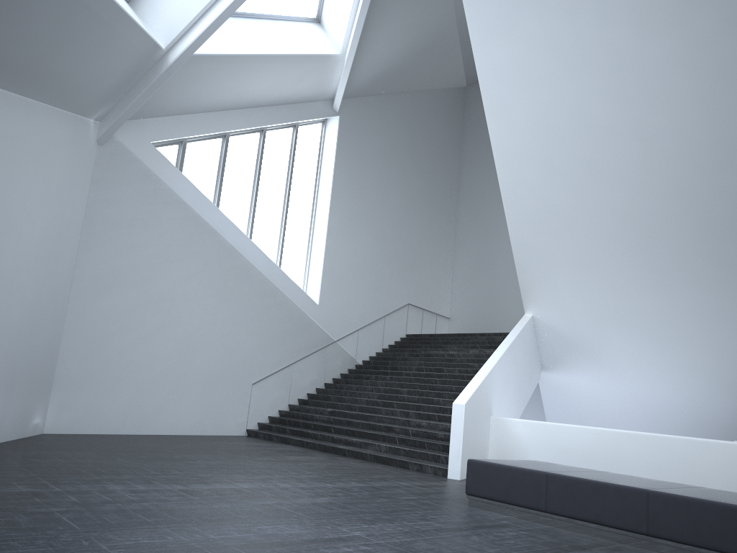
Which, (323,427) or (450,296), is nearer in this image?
(323,427)

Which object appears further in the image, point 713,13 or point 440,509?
point 713,13

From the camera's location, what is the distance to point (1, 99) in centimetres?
852

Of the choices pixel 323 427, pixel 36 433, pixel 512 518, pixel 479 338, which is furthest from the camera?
pixel 479 338

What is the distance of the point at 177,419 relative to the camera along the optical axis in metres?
14.1

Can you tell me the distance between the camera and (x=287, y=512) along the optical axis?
6360mm

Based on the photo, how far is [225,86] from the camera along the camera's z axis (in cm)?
1433

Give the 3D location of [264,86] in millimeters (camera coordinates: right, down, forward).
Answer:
(-2537, -4626, 15568)

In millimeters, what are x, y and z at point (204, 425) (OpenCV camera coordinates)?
(-3782, 3433, 14742)

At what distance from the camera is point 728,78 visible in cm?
903

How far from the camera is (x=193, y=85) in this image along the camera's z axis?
13.5 m

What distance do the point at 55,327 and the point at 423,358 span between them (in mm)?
10411

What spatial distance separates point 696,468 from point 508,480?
3.86 m

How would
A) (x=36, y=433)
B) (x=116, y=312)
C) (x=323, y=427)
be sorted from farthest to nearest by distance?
(x=323, y=427), (x=116, y=312), (x=36, y=433)

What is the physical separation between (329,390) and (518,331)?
569 cm

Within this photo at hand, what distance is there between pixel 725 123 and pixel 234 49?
932cm

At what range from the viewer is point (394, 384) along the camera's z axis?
55.5ft

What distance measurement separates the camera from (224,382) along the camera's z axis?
15296 millimetres

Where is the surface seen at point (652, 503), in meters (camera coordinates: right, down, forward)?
(2.79, 2.23, 6.28)

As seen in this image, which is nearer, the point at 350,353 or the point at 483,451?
the point at 483,451

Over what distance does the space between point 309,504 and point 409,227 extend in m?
16.8

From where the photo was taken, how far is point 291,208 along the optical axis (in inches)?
728

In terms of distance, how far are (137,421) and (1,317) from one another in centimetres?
479
